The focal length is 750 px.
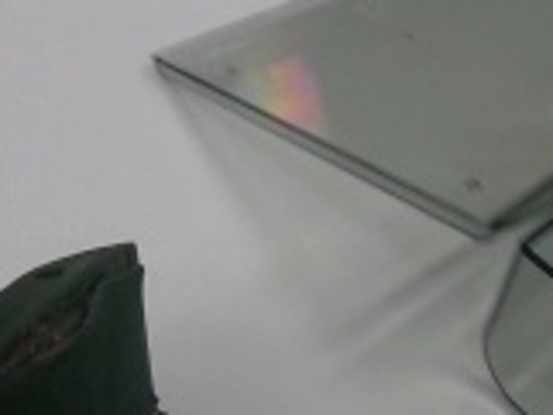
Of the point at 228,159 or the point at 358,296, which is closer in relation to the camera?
the point at 358,296

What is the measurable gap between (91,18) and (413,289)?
0.134 metres

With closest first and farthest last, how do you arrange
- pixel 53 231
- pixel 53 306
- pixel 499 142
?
pixel 53 306 < pixel 53 231 < pixel 499 142

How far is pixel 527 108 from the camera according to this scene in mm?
228

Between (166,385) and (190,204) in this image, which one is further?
(190,204)

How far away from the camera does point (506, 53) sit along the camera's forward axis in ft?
0.808

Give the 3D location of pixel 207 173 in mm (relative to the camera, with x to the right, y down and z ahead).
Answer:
(-17, -9, 205)

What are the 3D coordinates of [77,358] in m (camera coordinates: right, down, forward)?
(-0.019, 0.015, 0.079)

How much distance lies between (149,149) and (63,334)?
5.32 inches

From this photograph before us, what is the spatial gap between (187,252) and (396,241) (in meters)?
0.052

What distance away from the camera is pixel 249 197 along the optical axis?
200 millimetres

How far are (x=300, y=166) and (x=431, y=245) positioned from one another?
0.043 metres

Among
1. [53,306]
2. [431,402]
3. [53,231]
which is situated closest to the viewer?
[53,306]

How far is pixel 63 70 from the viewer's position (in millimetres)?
230

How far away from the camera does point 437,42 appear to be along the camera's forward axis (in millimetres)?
248

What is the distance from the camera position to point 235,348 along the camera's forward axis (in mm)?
170

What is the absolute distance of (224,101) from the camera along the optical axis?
0.736 ft

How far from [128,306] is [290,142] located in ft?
0.425

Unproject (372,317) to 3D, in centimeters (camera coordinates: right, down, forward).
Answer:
(2.3, 2.6, 17.5)

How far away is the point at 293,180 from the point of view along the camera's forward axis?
8.03 inches

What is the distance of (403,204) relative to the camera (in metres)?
0.199

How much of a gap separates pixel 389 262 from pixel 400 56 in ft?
0.278

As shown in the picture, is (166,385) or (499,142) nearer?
(166,385)
